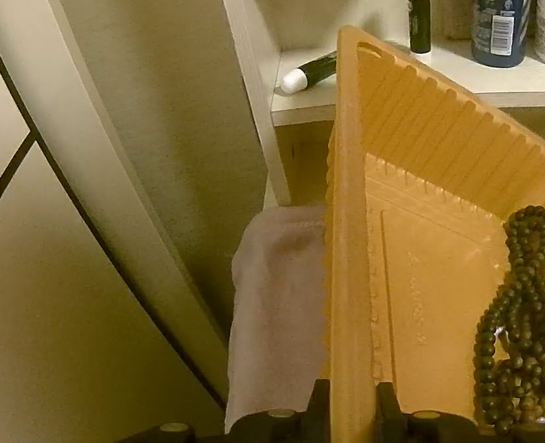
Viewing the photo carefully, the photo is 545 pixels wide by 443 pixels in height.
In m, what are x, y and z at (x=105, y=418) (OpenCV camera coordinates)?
(-0.177, 0.193, 0.454)

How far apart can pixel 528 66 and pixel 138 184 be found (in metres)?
0.367

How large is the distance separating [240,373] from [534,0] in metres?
0.352

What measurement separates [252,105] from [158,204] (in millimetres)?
256

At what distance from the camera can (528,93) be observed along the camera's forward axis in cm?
30.2

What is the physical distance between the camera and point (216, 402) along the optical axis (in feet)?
2.586

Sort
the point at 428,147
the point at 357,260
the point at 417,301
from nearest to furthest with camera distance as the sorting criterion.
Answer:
the point at 357,260
the point at 417,301
the point at 428,147

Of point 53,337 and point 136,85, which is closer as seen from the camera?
point 53,337

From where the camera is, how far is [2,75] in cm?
35.6

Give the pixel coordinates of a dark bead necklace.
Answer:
(534,324)

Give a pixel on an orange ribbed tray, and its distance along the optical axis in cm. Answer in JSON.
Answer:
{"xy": [422, 165], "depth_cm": 31.0}

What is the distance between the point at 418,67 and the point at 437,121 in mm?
39

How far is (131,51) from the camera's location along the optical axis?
41.5 centimetres

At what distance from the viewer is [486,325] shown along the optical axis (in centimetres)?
24.6

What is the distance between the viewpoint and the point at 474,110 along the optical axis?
0.934 ft

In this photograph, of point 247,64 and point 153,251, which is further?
point 153,251

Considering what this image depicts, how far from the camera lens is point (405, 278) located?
24.6 centimetres

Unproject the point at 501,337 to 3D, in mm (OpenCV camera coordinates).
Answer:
(127, 64, 247)

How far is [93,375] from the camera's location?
450mm
